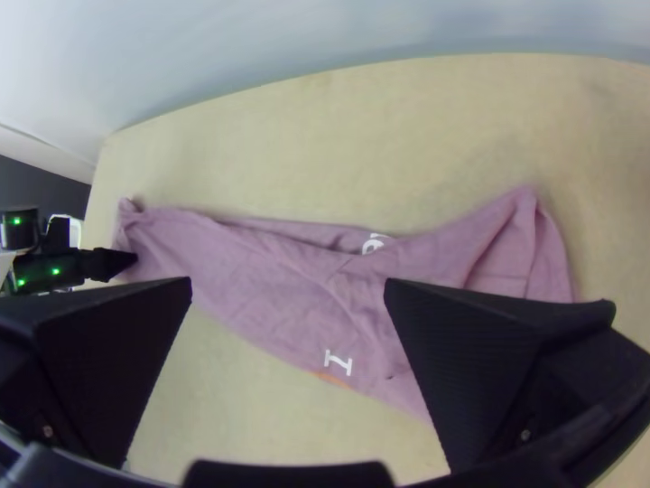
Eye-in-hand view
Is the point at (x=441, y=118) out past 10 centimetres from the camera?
yes
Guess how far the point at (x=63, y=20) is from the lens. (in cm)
about 21.1 centimetres
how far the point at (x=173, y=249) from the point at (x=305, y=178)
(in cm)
about 21.2 centimetres
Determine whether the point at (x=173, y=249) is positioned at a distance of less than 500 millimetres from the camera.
yes
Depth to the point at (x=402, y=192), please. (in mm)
about 256 millimetres
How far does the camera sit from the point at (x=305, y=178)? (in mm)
about 301 millimetres
